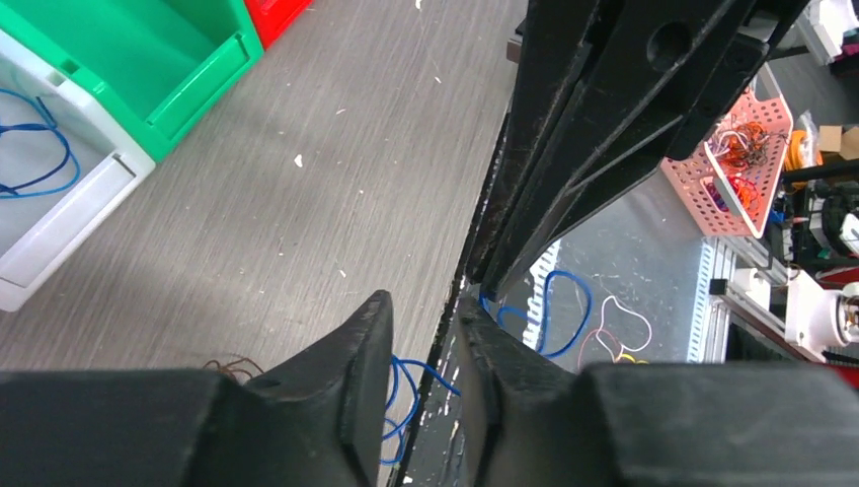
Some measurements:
Of the green bin at 156,55 and the white bin at 49,222, the fingertips are closer to the white bin.
